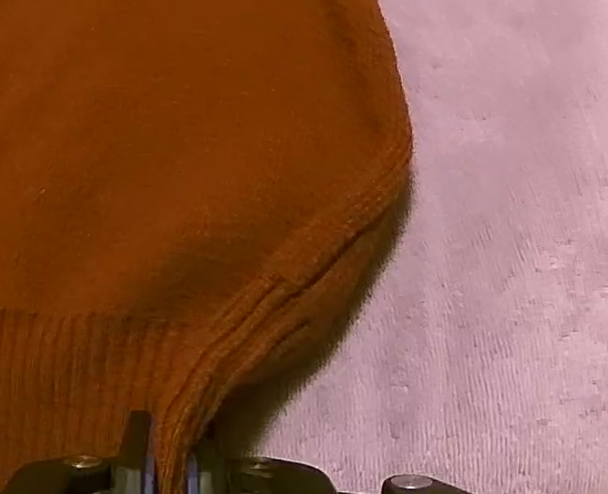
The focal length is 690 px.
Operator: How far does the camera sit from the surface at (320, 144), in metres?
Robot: About 0.191 metres from the camera.
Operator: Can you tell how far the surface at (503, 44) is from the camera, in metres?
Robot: Roughly 0.216 metres from the viewpoint.
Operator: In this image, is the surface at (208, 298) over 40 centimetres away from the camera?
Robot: No.
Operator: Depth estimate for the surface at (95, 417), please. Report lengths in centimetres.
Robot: Its depth is about 15.9 centimetres.
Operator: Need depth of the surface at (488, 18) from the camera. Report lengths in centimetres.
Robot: It's roughly 22.4 centimetres from the lens.
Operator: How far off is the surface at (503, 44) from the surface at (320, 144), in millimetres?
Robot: My estimate is 76 millimetres.
